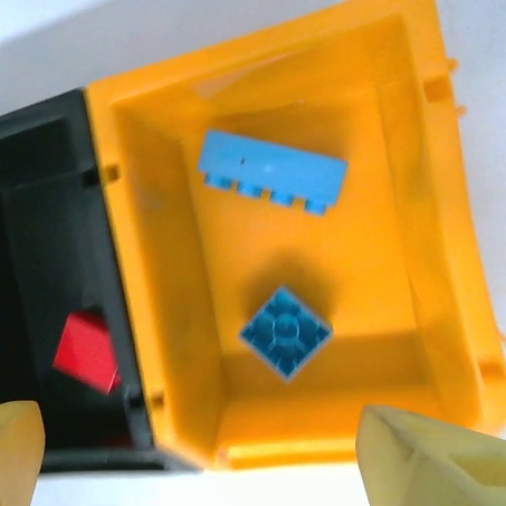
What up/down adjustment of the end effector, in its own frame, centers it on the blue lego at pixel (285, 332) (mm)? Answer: Down 48 mm.
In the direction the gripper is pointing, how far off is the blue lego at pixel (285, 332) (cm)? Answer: 10.3 cm.
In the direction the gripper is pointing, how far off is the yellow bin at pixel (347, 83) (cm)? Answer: 13.6 cm.
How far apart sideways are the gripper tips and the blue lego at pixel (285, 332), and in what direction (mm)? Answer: Right 40 mm.
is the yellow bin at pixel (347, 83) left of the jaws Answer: No.
